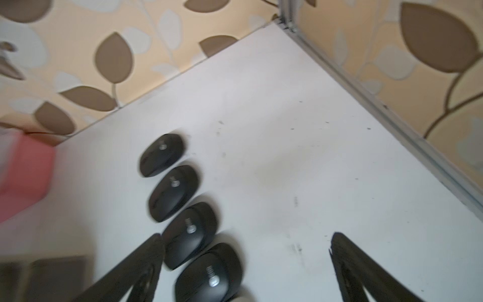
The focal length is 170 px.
Question: fingertips to the black mouse near (176, 187), forward component along the gripper's axis only? Report lengths in cm. Round it. Spell it out.
Answer: fifteen centimetres

Question: Based on this wrist cam shot, is the black mouse near (176, 187) left of where the TCP is now?
Answer: yes

Question: Exercise: find the lateral displacement from the fingertips to the black mice near (208, 281). Report lengths in cm. Round it. Spell it out.
Answer: left by four centimetres

